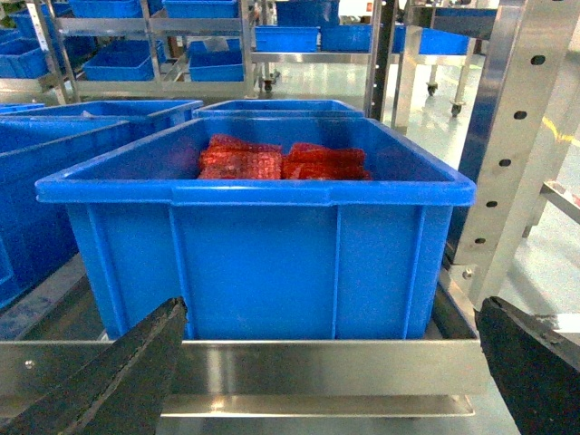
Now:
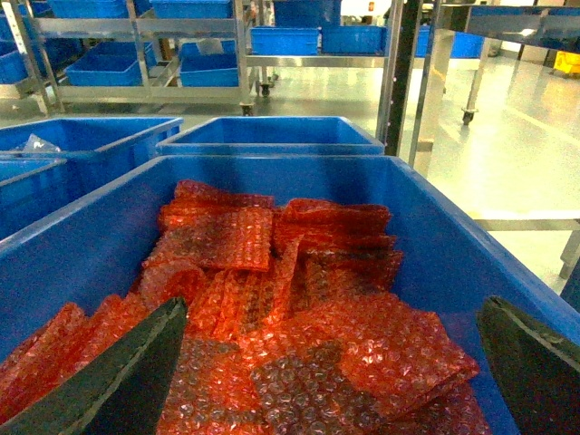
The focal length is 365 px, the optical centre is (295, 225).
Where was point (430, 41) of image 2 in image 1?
[404, 34]
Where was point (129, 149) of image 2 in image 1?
[166, 118]
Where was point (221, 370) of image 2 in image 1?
hidden
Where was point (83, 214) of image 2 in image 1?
[163, 139]
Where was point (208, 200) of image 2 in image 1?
[234, 148]
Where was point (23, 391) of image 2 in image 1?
hidden
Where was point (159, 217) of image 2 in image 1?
[199, 159]
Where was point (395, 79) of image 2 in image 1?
[377, 65]
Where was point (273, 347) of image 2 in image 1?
hidden
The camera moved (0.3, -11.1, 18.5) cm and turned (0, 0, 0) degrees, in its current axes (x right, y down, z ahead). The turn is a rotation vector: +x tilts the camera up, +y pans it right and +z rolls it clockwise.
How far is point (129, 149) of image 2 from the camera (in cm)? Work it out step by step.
Same point in image 1: (166, 118)
Lens distortion: small
With the camera's turn undone = (166, 118) rotated by (0, 0, 0) degrees = (166, 118)
Parallax in x = 166 - 129 = 37 px
Pixels from centre = 166 - 295 = -129 px
Depth = (focal length × move right - pixels from centre × move ahead) / parallax = (365 × 0.3 - (-129) × 18.5) / 37 = (109.5 - (-2386.5)) / 37 = 2496 / 37 = 67.5 cm
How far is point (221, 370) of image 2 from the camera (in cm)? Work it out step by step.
Same point in image 1: hidden, so can't triangulate
Estimated depth ≈ 24.8 cm
